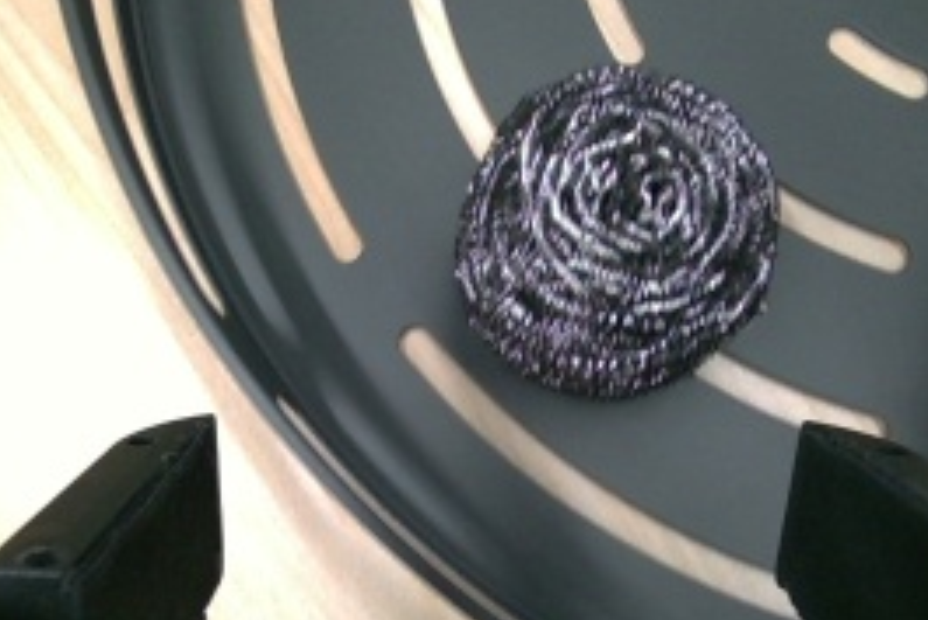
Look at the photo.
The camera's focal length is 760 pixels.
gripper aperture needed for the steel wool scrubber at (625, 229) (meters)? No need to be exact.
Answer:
0.06 m
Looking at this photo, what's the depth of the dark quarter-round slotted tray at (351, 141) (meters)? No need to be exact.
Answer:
0.18 m
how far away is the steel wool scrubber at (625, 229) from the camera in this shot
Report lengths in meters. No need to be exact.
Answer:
0.13 m
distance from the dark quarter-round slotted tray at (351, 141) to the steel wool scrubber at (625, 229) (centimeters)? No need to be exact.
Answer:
8 cm
